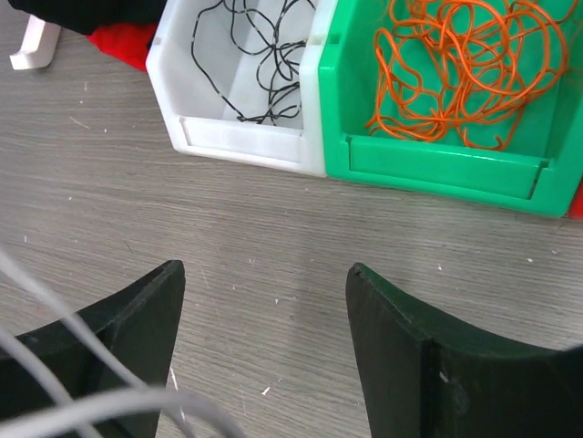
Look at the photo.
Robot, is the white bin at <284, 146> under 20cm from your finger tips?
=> yes
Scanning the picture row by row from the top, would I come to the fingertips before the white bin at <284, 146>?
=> no
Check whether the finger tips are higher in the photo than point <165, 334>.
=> yes
